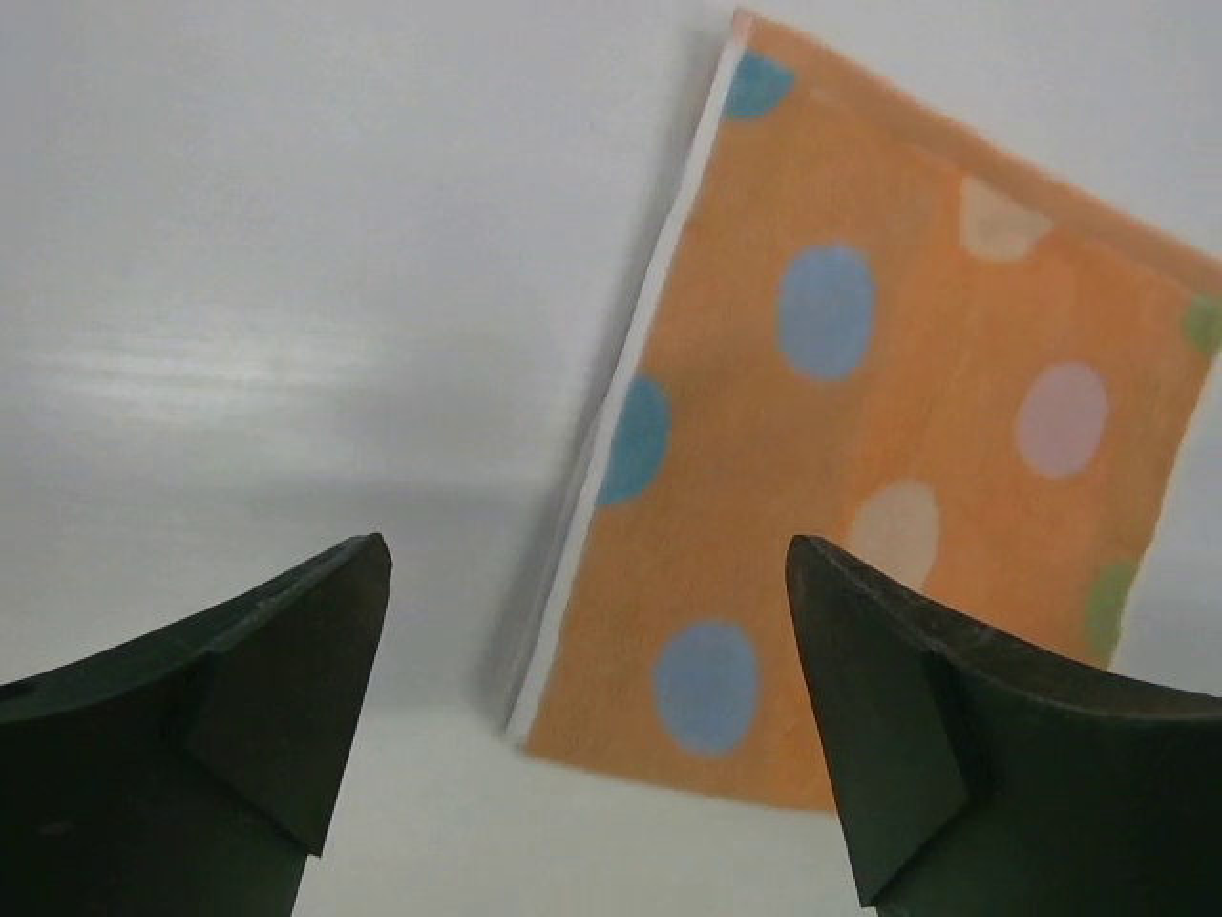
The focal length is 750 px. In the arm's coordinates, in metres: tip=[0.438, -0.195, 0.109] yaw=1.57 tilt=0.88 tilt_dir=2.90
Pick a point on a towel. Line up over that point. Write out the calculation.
Towel: at (905, 352)
Spot straight below the gripper: (514, 506)
Gap right in the image ≈ 0.145 m
Gap up in the image ≈ 0.052 m
Image right, in the arm's axes = (cos(yaw), sin(yaw)) = (cos(1.57), sin(1.57)) = (0.001, 1.000)
Image up, in the arm's axes = (-sin(yaw), cos(yaw)) = (-1.000, 0.001)
Move = gap right * image right + gap up * image up = 0.145 * (0.001, 1.000) + 0.052 * (-1.000, 0.001) = (-0.052, 0.145) m
New position = tip + move = (0.438, -0.195) + (-0.052, 0.145) = (0.386, -0.050) m
Distance to move = sqrt((-0.052)^2 + 0.145^2) = 0.154 m
Lined up to begin with (within 0.02 m)? 0.154 >= 0.02, so no
